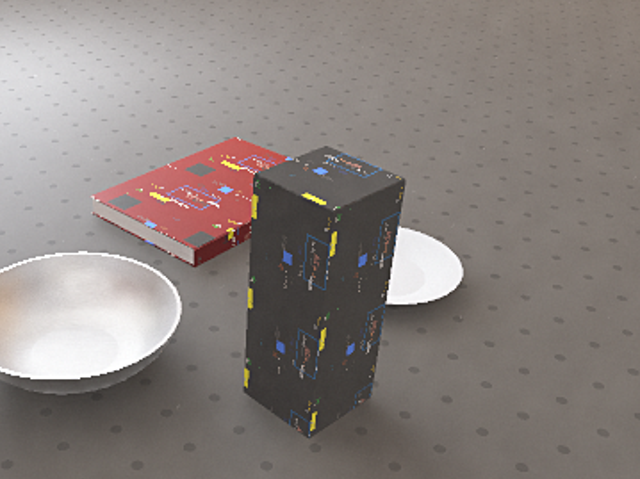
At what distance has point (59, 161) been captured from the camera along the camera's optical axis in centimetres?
97.5

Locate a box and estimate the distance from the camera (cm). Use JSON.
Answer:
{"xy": [318, 284], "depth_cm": 53.5}

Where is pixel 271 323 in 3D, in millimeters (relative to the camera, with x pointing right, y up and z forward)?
(-34, -60, 582)

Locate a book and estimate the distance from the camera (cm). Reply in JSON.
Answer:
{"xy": [191, 202], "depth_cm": 86.4}

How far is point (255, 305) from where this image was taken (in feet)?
1.93

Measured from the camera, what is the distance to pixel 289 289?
55.7 cm

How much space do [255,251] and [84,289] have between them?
217 mm

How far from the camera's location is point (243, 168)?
94.6 cm

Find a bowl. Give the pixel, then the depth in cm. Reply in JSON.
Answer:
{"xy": [68, 321], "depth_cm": 68.8}

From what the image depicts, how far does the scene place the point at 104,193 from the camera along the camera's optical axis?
34.10 inches

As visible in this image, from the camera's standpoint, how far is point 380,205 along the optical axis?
0.54m

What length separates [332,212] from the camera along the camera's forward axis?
50.6 cm

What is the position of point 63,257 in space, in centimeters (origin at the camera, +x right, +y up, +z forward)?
(-22.6, -1.5, 70.3)

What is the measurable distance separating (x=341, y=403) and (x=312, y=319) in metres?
0.10

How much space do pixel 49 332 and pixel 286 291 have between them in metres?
0.24

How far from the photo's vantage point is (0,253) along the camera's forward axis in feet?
2.57
